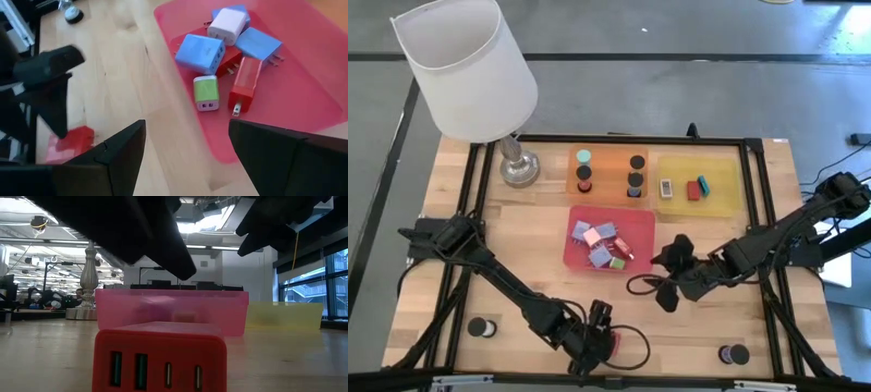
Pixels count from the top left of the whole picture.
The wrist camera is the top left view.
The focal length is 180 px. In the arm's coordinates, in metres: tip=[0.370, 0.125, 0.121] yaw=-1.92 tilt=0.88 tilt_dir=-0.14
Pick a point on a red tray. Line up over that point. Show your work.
Red tray: pixel (304, 93)
Going straight down, the gripper lands at: (207, 161)
Error right in the image ≈ 0.138 m
Error up in the image ≈ 0.084 m
Image right, in the arm's axes = (cos(yaw), sin(yaw)) = (cos(-1.92), sin(-1.92)) = (-0.342, -0.940)
Image up, in the arm's axes = (-sin(yaw), cos(yaw)) = (0.940, -0.342)
Move = error right × image right + error up × image up = 0.138 × (-0.342, -0.940) + 0.084 × (0.940, -0.342) = (0.032, -0.158) m
Goal = tip + move = (0.370, 0.125) + (0.032, -0.158) = (0.402, -0.033) m
Distance to move = √(0.032² + (-0.158)²) = 0.161 m
Lined up already (within 0.02 m)? 0.161 ≥ 0.02, so no
